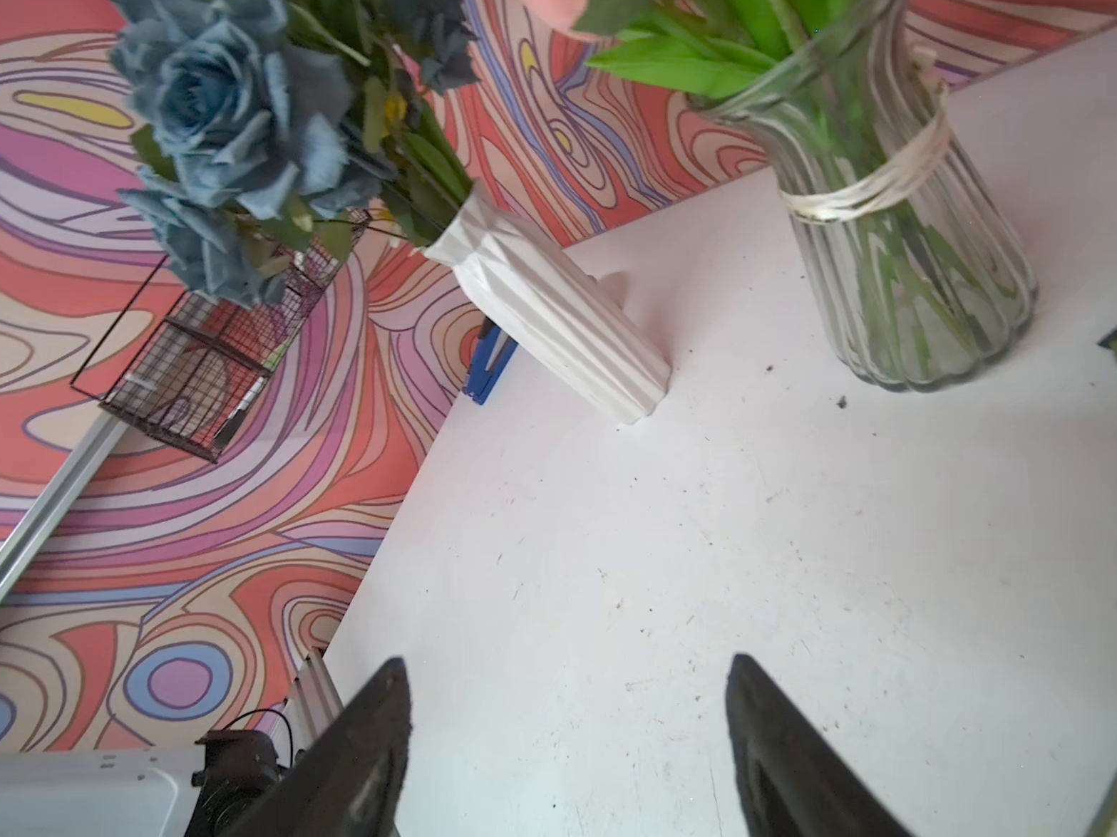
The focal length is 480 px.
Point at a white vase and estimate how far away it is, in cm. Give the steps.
Pixel: (530, 289)
Edge pixels: (455, 219), (657, 402)
Span in pixels = √((657 − 455)² + (402 − 219)²) = 273 px
Actual span ≈ 23.7 cm
Distance from the camera = focal length × actual span ÷ span in pixels = 480 × 23.7 ÷ 273 = 41.7 cm
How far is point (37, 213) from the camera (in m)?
0.564
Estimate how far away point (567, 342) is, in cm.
41.2
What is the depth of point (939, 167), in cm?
22.3
